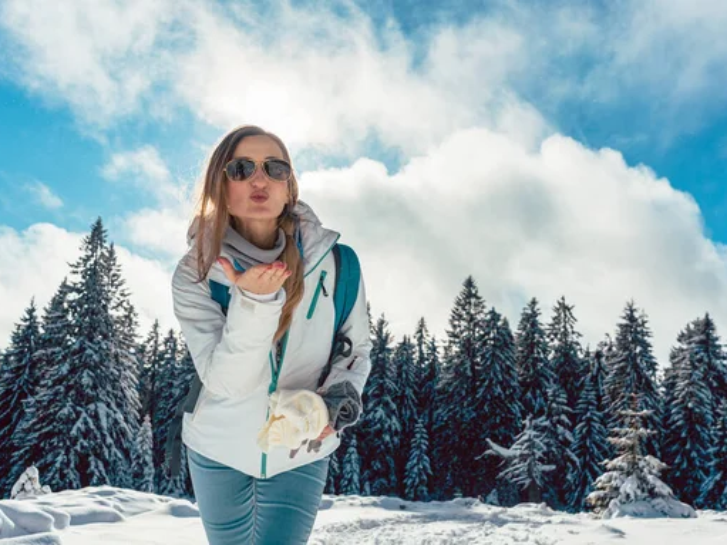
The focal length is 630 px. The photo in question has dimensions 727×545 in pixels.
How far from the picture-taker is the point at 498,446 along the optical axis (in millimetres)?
33445

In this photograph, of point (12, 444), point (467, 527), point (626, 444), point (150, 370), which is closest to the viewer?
point (467, 527)

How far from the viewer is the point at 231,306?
1952 mm

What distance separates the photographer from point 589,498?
16106 millimetres

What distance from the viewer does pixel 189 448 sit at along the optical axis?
7.75 ft

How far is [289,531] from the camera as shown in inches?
88.8

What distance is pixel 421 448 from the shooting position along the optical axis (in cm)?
3683

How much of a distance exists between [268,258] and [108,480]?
1041 inches

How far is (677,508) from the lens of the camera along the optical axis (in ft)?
44.5

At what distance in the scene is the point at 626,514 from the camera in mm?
13387

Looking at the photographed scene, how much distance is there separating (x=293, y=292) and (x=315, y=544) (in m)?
6.91

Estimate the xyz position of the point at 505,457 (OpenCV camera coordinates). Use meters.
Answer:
(7.26, 9.44, 32.10)

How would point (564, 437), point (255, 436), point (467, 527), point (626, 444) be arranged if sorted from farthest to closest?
point (564, 437) → point (626, 444) → point (467, 527) → point (255, 436)

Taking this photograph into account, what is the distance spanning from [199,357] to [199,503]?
661 mm

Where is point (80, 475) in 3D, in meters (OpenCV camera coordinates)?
(-11.15, 8.01, 24.83)

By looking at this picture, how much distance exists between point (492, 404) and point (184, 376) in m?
18.3

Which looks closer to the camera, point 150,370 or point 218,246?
point 218,246

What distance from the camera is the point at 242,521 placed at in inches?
90.7

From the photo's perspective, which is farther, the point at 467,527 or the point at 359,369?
the point at 467,527

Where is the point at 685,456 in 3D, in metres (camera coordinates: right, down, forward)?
(15.96, 9.11, 31.21)

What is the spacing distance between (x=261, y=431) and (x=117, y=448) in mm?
26712

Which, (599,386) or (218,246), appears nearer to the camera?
(218,246)

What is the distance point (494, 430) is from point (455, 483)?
3643 mm
